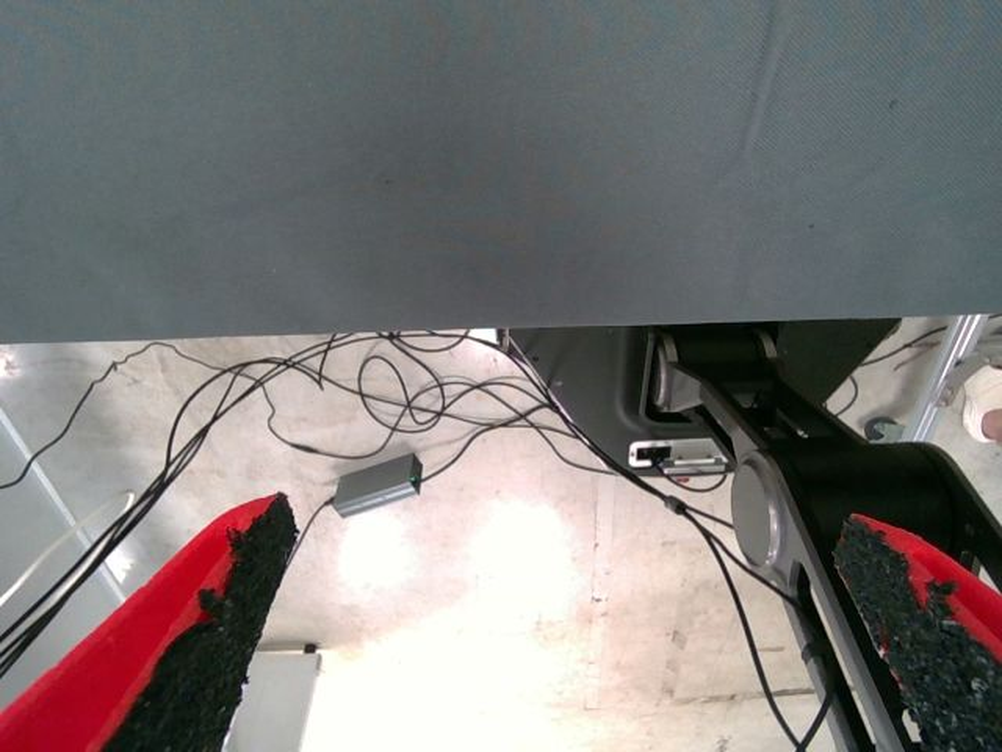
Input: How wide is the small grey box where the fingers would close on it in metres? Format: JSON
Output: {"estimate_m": 0.09}
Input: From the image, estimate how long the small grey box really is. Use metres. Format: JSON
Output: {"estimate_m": 0.22}
